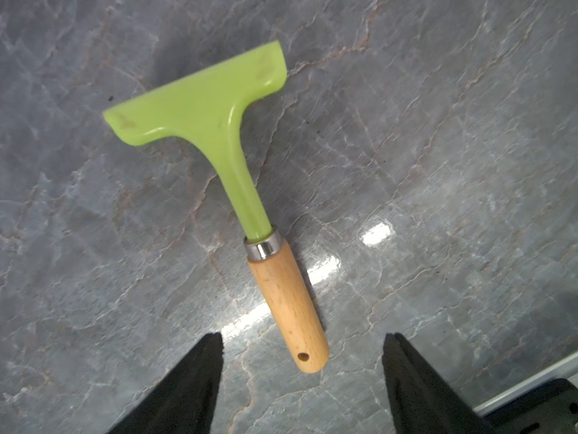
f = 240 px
If the gripper wants to steer clear of the green rake, which way should it move laterally?
A. left B. right
B. right
Does the gripper's pointing line miss the wooden handle by more than 0.03m?
A. Yes B. No
B. No
If we drive the gripper forward 0.02m, do the fingertips go past the point where they'd be even with the wooden handle?
A. No B. Yes
A. No
On the screen, to get to the wooden handle, which vertical direction does the green rake need to take?
A. up B. down
B. down
